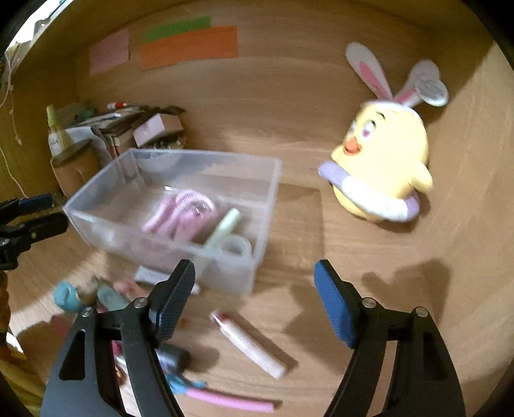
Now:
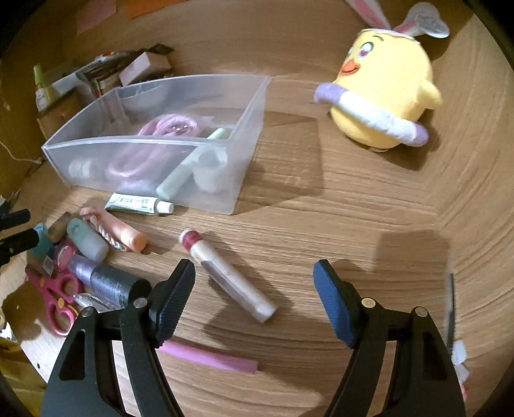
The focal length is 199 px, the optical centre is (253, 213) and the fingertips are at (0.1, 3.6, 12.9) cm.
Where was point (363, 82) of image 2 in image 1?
[364, 165]
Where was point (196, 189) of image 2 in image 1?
[219, 274]
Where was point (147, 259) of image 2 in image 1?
[182, 331]
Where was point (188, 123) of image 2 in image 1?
[206, 203]
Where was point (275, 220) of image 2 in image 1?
[286, 299]
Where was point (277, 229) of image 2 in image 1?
[287, 306]
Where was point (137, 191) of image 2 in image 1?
[164, 268]
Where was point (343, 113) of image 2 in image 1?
[344, 195]
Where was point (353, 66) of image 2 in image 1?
[355, 146]
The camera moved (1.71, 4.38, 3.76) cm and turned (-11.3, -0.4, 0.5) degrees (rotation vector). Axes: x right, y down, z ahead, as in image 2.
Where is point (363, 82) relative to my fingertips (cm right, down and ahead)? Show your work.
Match in image 1: (364, 165)
Lens distortion: too large to triangulate
Depth: about 15.7 cm
Right of the camera: about 12.0 cm
Down from the camera: about -14.3 cm
From the fingertips = (right, down, depth) - fingertips = (12.0, -14.3, 15.7) - (0.1, 3.6, 12.9) = (11.9, -17.9, 2.8) cm
Would the fingertips close on that exact spot? no
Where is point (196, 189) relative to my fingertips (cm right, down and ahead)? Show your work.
Match in image 1: (219, 274)
Lens distortion: too large to triangulate
Depth: about 14.5 cm
Right of the camera: about -4.3 cm
Down from the camera: about -1.8 cm
From the fingertips = (right, down, depth) - fingertips = (-4.3, -1.8, 14.5) - (0.1, 3.6, 12.9) = (-4.4, -5.4, 1.6) cm
Would the fingertips close on that exact spot? no
